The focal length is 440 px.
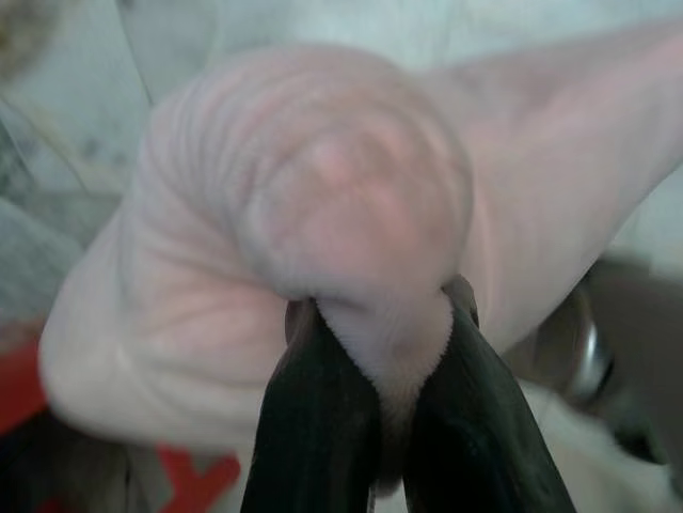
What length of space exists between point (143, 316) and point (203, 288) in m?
0.020

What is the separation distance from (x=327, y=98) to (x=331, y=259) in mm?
34

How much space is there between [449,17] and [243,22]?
0.323 meters

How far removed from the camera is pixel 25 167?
0.844 m

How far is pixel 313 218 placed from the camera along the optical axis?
60 mm

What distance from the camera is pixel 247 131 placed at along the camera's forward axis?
0.088m

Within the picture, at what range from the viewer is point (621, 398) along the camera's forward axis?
0.229m

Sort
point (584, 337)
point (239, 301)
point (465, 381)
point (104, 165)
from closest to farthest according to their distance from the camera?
point (465, 381)
point (239, 301)
point (584, 337)
point (104, 165)

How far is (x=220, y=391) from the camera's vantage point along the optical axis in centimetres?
11.6

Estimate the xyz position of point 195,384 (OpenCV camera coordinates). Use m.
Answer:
(-0.040, 0.035, 0.117)

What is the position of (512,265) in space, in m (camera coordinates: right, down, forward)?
(0.050, 0.004, 0.129)

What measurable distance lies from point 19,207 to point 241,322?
0.965 meters

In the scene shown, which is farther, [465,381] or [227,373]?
[227,373]

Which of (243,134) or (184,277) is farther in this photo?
(184,277)

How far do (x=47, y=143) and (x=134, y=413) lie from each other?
0.912m

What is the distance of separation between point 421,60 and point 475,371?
26.78 inches

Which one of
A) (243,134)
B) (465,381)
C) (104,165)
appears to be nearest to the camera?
(465,381)

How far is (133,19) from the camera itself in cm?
76.7

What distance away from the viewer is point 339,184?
2.54 inches

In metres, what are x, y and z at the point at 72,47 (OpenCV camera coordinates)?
(-0.514, -0.388, 0.819)

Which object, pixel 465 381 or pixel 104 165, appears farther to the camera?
pixel 104 165

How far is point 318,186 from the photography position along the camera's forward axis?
6.4cm

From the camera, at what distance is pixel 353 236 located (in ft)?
0.199
